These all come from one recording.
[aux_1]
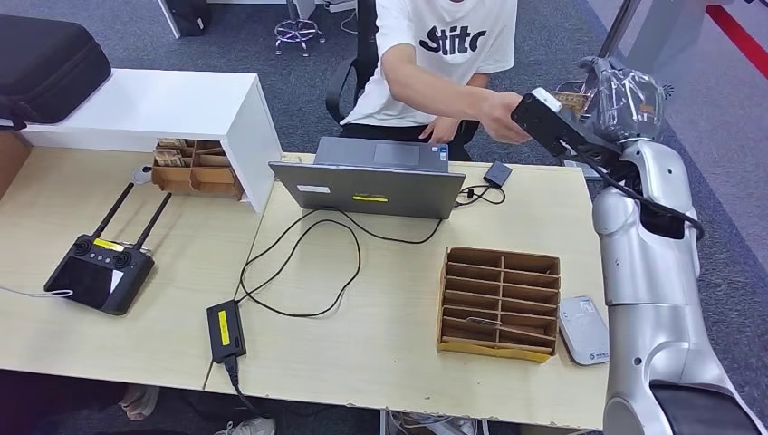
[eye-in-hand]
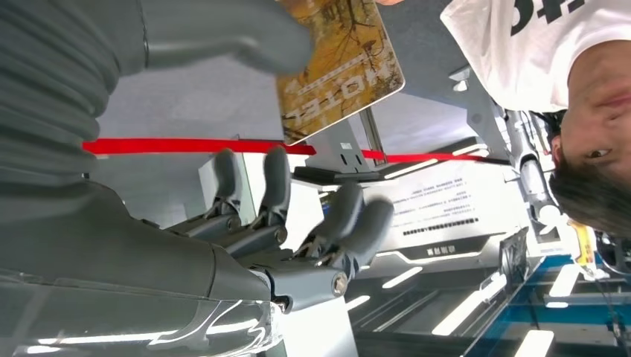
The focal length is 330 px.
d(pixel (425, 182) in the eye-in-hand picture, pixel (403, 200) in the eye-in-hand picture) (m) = 0.71
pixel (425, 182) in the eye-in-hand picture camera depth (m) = 7.81
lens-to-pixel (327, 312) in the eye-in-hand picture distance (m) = 3.69
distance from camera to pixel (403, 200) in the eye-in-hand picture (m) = 8.17
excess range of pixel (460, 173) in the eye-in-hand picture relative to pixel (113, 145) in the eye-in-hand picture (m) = 6.39
